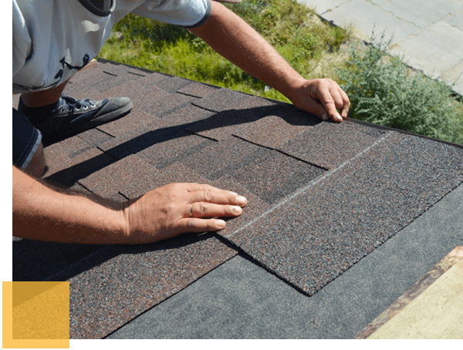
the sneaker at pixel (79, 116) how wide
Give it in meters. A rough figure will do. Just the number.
0.08
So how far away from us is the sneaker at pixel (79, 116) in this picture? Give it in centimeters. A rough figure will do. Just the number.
143
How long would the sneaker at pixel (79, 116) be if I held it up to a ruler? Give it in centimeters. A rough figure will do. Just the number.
26
